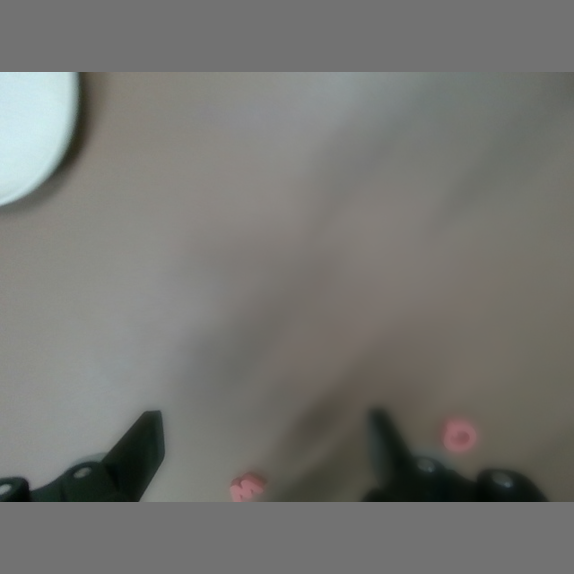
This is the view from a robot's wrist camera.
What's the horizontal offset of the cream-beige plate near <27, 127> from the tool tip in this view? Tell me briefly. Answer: 18.4 centimetres to the left.
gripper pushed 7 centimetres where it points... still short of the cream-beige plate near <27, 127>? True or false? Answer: True
